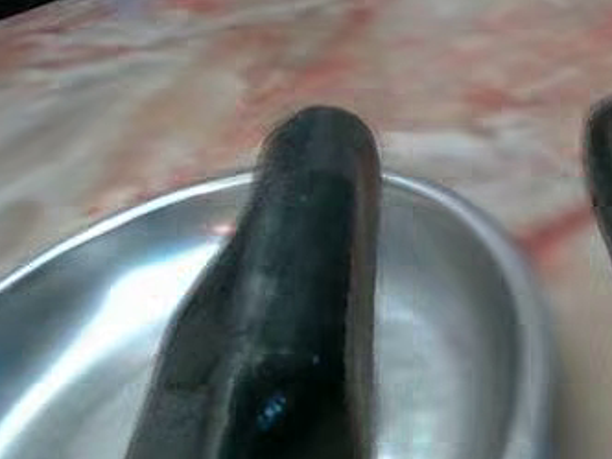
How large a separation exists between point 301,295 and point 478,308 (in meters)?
0.136

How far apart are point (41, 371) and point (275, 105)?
8.51 inches

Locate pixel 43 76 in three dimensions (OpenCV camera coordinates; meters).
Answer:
(-0.206, -0.122, 0.614)

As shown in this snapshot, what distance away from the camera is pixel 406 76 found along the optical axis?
399 millimetres

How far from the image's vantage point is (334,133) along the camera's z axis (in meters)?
0.086

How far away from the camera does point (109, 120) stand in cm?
47.2

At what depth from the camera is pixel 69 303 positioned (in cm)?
25.2

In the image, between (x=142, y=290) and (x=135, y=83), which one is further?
(x=135, y=83)

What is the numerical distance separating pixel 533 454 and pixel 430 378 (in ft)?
0.169

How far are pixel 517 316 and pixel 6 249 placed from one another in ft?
0.827

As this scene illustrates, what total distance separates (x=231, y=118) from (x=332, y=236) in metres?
0.357

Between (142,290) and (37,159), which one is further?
(37,159)

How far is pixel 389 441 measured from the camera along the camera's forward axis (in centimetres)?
18.0

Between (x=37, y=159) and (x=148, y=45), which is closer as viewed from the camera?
(x=37, y=159)

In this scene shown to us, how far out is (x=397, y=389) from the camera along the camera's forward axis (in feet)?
0.629

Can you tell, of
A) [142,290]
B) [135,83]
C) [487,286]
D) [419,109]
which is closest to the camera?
[487,286]

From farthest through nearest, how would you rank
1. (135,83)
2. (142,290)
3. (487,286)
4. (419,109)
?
(135,83)
(419,109)
(142,290)
(487,286)

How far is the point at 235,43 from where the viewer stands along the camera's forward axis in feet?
1.779

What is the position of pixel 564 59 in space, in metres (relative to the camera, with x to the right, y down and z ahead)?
(0.131, -0.086, 0.357)

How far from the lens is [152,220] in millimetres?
262

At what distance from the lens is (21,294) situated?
0.813 feet

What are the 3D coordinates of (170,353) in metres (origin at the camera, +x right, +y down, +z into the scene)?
(-0.011, 0.010, 0.065)

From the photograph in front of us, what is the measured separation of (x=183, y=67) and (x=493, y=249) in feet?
1.263
